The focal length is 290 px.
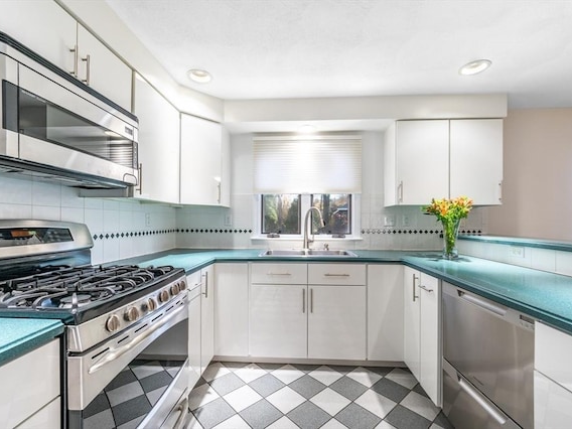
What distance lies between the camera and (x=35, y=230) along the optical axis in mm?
1317

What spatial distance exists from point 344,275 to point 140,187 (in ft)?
5.14

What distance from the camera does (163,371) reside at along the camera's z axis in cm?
133

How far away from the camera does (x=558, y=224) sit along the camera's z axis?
8.98 ft

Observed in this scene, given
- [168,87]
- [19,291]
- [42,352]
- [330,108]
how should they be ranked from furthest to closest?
1. [330,108]
2. [168,87]
3. [19,291]
4. [42,352]

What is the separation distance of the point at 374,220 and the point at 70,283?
95.6 inches

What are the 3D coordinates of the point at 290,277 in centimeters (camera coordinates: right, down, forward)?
(3, 50, 226)

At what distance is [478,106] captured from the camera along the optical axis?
242 cm

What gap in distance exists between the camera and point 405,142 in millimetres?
2486

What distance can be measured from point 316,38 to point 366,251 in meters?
1.82

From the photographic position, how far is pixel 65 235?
1478 millimetres

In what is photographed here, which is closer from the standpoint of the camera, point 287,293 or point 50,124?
point 50,124

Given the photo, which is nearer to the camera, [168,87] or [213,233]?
[168,87]

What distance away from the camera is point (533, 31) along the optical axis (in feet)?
5.33

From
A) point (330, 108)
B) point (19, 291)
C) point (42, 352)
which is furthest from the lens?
point (330, 108)

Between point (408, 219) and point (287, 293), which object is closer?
point (287, 293)

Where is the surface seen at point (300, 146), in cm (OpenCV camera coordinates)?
(14, -67, 282)

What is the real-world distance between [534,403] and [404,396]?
1029 mm

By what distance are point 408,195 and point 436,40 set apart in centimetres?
117

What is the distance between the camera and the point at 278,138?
2.84 meters

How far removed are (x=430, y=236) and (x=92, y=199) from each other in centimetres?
280

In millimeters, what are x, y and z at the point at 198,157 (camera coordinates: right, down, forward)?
(-735, -479, 2395)

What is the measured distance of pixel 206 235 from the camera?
2.88m
